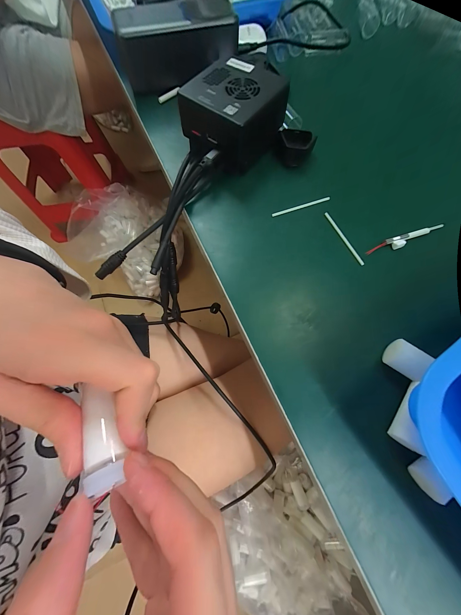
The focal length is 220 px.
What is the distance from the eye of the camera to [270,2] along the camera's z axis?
0.28m

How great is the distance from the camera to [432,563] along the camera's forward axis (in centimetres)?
13.3

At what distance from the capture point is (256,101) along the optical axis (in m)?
0.19

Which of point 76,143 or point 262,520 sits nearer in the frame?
point 262,520

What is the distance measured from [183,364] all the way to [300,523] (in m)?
0.37

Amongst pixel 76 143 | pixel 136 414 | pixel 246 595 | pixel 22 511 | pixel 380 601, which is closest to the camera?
pixel 136 414

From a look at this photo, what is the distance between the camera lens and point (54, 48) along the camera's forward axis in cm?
51.6

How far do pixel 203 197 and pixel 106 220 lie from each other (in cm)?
79.7

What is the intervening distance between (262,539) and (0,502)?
0.45 metres

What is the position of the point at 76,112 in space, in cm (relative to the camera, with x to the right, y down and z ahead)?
(-42.6, -53.7, 60.5)

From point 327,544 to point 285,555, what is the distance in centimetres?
8.1

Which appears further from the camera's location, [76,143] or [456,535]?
[76,143]

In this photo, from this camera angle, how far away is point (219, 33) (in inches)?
10.65

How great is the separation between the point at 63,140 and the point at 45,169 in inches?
17.70

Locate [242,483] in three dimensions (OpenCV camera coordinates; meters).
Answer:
(0.020, 0.306, 0.382)

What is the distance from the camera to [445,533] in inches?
5.36

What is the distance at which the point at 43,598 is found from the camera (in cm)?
6.7

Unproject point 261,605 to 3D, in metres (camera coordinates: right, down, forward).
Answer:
(0.056, 0.535, 0.395)

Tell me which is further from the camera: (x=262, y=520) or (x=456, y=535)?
(x=262, y=520)

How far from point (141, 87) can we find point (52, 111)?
0.57 metres

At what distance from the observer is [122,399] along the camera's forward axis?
95mm

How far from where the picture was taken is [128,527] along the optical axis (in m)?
0.11

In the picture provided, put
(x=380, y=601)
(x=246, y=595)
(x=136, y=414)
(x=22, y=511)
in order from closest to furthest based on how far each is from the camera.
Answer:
(x=136, y=414) → (x=380, y=601) → (x=22, y=511) → (x=246, y=595)
